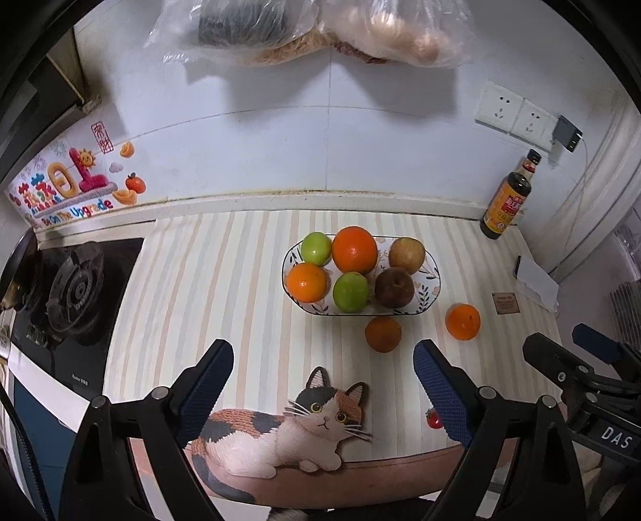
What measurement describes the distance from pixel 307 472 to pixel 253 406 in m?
0.130

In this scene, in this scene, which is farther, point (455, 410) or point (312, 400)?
point (312, 400)

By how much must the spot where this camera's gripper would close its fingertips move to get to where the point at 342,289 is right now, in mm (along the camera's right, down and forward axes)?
(30, -9, 230)

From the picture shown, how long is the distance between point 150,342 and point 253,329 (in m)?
0.207

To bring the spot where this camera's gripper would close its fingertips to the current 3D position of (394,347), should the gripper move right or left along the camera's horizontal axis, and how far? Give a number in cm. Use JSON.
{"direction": "right", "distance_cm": 10.7}

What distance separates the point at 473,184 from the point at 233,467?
0.706 metres

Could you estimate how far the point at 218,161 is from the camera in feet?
1.364

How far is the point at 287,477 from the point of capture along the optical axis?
0.263 metres

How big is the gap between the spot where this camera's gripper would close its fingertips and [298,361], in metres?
0.254

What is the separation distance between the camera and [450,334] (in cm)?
37.0

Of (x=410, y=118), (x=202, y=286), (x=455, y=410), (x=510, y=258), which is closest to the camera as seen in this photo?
(x=455, y=410)

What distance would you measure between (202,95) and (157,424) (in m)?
0.437

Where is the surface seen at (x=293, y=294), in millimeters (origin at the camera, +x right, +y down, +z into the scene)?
(-44, 34, 374)

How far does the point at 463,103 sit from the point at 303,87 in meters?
0.272

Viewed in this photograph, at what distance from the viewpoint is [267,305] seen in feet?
1.337

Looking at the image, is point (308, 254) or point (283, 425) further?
point (308, 254)

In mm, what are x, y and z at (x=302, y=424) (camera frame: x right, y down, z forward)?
(-28, 220, 309)

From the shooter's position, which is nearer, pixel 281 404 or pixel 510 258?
pixel 281 404

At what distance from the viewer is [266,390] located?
33.5 centimetres

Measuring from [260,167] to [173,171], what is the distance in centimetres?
19.4

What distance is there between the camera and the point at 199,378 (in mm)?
78

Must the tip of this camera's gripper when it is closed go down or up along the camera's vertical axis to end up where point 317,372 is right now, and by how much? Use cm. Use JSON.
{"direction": "down", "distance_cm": 11.7}

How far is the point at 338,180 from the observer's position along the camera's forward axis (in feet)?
1.550

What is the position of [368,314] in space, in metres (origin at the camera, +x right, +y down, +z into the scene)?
(0.072, 0.066, 0.377)

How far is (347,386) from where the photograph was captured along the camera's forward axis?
34.1cm

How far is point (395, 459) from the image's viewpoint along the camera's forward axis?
277 mm

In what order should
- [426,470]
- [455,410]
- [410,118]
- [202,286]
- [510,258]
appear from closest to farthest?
[455,410] → [426,470] → [410,118] → [202,286] → [510,258]
